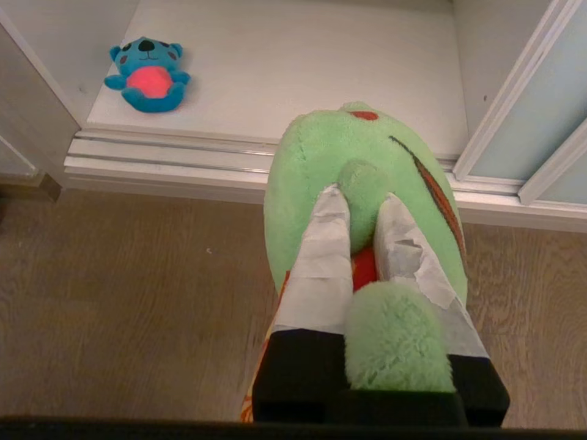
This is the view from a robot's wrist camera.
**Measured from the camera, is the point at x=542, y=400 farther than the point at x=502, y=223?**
No

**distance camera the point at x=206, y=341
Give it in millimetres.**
Approximately 707 millimeters

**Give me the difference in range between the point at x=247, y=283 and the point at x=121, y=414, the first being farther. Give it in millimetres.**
Approximately 136 millimeters

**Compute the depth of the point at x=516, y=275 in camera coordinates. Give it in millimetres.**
Approximately 747 millimeters

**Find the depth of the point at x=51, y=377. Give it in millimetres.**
Approximately 688 millimeters

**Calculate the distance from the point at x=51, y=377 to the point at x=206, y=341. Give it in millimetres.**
Approximately 259 millimeters

